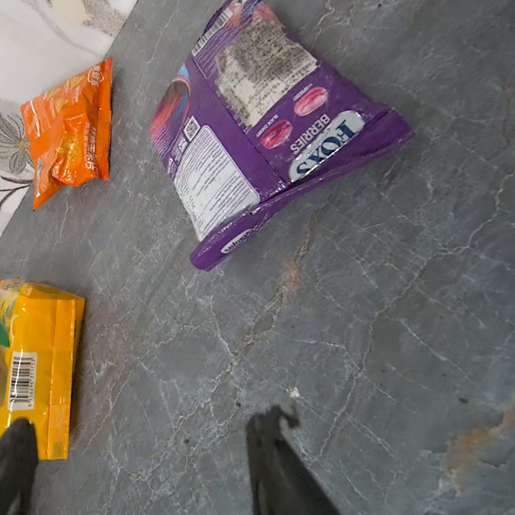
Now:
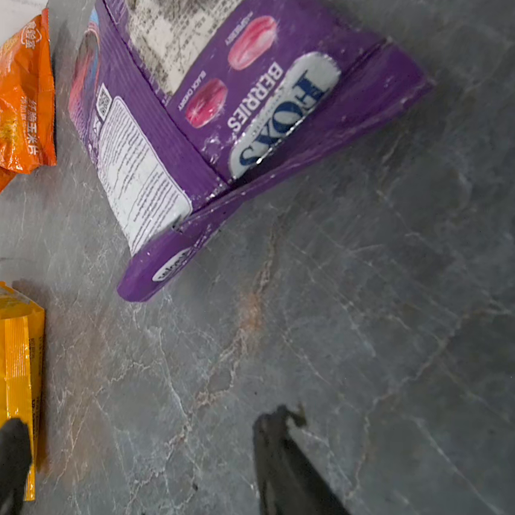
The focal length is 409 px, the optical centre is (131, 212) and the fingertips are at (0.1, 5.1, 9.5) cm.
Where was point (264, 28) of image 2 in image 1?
[319, 94]
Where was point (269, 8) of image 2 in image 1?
[322, 83]
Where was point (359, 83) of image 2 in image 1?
[375, 130]
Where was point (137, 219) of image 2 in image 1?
[213, 208]
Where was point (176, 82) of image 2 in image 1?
[256, 119]
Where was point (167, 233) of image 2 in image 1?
[238, 217]
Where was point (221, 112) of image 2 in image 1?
[286, 140]
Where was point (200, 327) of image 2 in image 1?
[248, 290]
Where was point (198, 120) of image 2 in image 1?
[270, 144]
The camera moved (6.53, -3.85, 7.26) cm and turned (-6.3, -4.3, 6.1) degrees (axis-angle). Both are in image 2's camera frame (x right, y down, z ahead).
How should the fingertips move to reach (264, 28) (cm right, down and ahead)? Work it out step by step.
In image 1: (319, 94)
Lens distortion: small
Without the rotation = (319, 94) rotated by (6.3, 4.3, -6.1) degrees = (349, 15)
Disparity in x = 349 − 264 = 85 px
Pixels from centre = 349 − 131 = 218 px
Depth = (focal length × move right − pixels from centre × move ahead) ÷ disparity = (409 × 6.53 − 218 × 7.26) ÷ 85 = (2670.77 − 1582.68) ÷ 85 = 1088.09 ÷ 85 = 12.8 cm
Right of the camera ≈ 4.2 cm
Down from the camera ≈ -5.4 cm
From the fingertips = (right, down, depth) − fingertips = (4.2, -5.4, 12.8) − (0.1, 5.1, 9.5) = (4.1, -10.5, 3.3) cm
If I closed now, would that point be between the fingertips? no
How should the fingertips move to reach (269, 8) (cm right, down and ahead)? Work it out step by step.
In image 1: (322, 83)
Lens distortion: small
Without the rotation = (322, 83) rotated by (6.3, 4.3, -6.1) degrees = (352, 2)
Disparity in x = 352 − 269 = 83 px
Pixels from centre = 352 − 131 = 221 px
Depth = (focal length × move right − pixels from centre × move ahead) ÷ disparity = (409 × 6.53 − 221 × 7.26) ÷ 83 = (2670.77 − 1604.46) ÷ 83 = 1066.31 ÷ 83 = 12.8 cm
Right of the camera ≈ 4.4 cm
Down from the camera ≈ -6.0 cm
From the fingertips = (right, down, depth) − fingertips = (4.4, -6.0, 12.8) − (0.1, 5.1, 9.5) = (4.3, -11.1, 3.3) cm
If I closed now, would that point be between the fingertips? no
